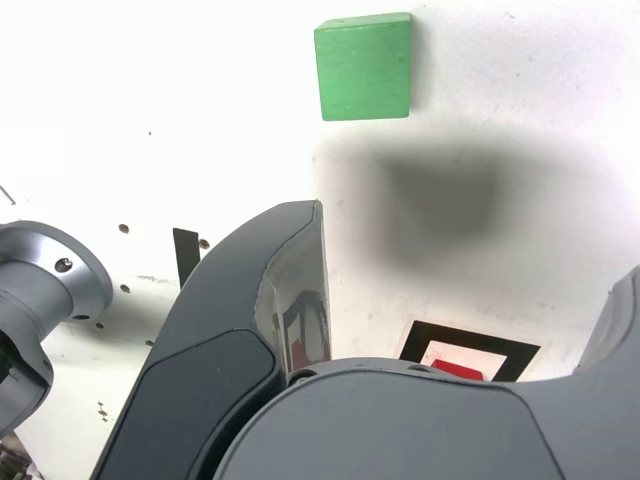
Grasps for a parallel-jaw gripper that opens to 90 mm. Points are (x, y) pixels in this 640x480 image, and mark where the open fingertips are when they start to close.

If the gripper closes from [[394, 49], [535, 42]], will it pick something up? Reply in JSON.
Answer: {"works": false, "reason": "finger_hits_object"}

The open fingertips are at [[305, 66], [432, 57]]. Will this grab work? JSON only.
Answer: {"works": true}

